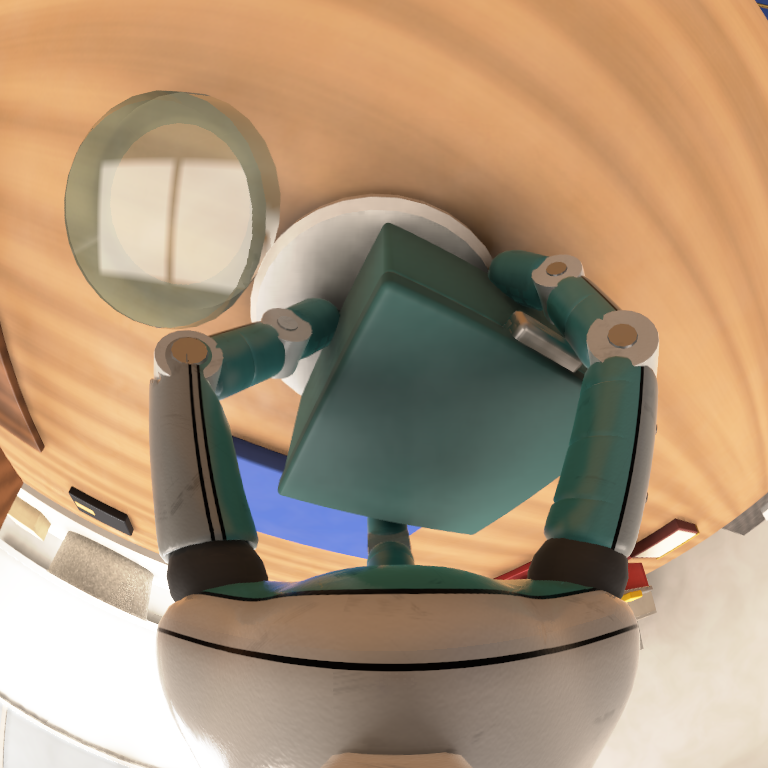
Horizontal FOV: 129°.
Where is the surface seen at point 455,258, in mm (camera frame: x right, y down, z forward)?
(24, -42, 107)

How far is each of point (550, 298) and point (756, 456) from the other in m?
0.487

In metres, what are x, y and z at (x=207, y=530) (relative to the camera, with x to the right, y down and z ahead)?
(-0.029, 0.024, 0.047)

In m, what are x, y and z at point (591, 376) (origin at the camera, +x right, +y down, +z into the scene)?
(0.044, -0.002, 0.063)

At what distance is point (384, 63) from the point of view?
0.077 meters

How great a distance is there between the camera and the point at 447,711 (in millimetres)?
18

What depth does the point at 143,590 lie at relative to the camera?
0.775 m

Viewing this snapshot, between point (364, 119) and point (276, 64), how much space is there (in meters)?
0.039

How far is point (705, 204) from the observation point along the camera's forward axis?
93 mm

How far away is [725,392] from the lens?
0.171m

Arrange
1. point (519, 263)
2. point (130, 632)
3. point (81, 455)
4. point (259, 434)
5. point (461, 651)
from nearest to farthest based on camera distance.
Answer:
point (461, 651)
point (519, 263)
point (259, 434)
point (81, 455)
point (130, 632)

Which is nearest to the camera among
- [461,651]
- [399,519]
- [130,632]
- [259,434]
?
[461,651]

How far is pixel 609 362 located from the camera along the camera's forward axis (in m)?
0.060

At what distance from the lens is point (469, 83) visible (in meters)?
0.080

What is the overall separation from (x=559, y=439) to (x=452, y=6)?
0.494 feet

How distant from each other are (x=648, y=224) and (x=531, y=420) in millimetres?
111

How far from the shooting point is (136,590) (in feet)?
2.444

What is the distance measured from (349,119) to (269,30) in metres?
0.048

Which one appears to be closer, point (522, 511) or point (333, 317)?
point (333, 317)

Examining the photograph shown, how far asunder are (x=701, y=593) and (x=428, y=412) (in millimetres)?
2940

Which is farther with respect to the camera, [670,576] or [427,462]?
[670,576]

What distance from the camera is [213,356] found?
75mm

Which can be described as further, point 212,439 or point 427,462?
point 427,462
